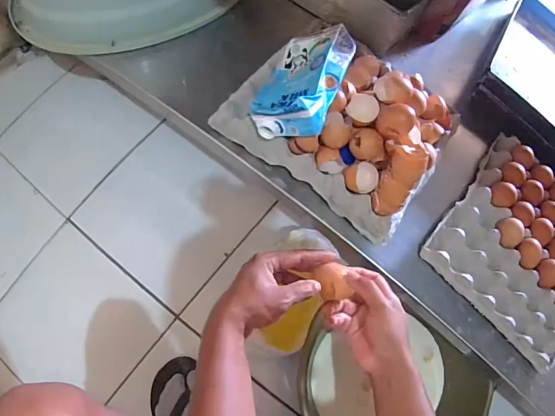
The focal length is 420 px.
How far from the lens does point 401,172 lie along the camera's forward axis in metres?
0.521

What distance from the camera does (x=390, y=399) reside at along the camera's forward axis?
418 millimetres

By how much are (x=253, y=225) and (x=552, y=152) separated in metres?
0.603

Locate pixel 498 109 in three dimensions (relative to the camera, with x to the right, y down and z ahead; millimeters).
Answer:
(415, -203, 701)

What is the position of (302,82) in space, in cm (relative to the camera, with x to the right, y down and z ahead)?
(3.5, -17.8, 57.1)

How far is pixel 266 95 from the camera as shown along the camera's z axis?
0.594 m

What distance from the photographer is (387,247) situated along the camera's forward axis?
1.934ft

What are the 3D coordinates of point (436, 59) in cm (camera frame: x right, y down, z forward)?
(38.7, -38.1, 93.9)

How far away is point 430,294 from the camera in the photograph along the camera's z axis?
0.583 m

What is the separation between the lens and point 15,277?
2.370 feet

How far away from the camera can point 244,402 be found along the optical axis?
39.1cm

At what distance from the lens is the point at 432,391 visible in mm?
698

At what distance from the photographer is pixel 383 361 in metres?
0.440
